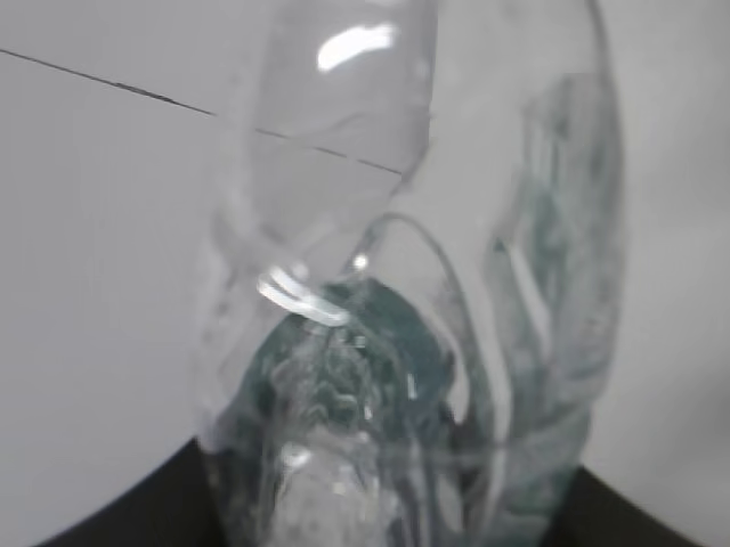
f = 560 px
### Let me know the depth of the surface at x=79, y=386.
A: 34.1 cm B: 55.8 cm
A

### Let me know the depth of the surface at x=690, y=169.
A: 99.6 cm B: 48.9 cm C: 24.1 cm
C

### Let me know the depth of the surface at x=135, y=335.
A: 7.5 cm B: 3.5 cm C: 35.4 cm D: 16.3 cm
C

